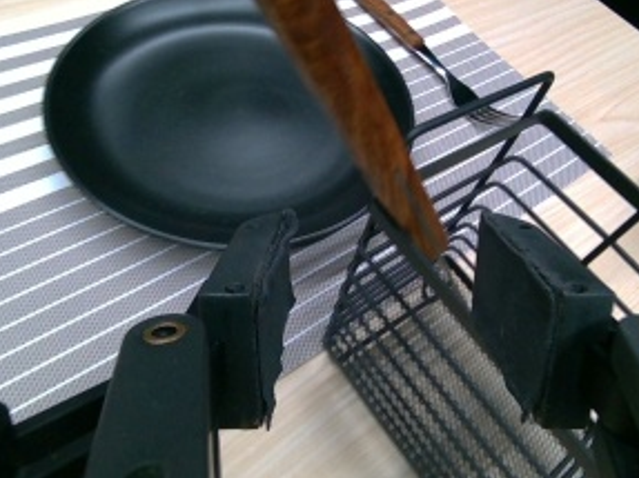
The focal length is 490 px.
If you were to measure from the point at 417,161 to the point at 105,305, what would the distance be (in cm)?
19.9

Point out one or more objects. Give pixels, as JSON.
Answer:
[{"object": "leaning handle", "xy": [341, 85]}]

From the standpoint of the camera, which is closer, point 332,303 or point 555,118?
point 555,118

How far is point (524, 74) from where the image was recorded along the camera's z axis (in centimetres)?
37.1

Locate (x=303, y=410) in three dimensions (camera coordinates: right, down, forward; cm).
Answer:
(-0.7, 7.9, 22.5)

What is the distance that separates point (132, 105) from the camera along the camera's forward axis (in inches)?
11.50

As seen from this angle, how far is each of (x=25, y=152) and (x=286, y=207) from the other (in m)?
0.149

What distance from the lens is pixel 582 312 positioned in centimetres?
7.1

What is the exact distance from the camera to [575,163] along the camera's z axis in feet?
1.086

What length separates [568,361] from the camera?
0.074m

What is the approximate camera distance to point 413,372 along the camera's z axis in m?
0.238

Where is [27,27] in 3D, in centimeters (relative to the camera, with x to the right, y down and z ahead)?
(-19.4, -14.1, 32.8)

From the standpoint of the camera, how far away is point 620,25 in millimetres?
429

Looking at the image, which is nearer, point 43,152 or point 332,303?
point 332,303

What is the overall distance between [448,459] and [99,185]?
0.211m

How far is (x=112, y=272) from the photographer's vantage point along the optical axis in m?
0.247

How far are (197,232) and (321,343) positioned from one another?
8.2 centimetres

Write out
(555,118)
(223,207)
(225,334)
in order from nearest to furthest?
(225,334) < (555,118) < (223,207)
